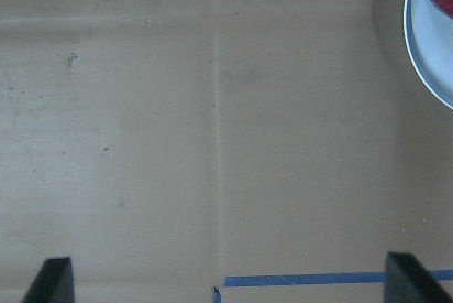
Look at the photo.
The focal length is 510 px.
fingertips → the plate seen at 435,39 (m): 0.319
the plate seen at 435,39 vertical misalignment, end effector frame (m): 0.068 up
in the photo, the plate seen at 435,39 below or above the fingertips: above
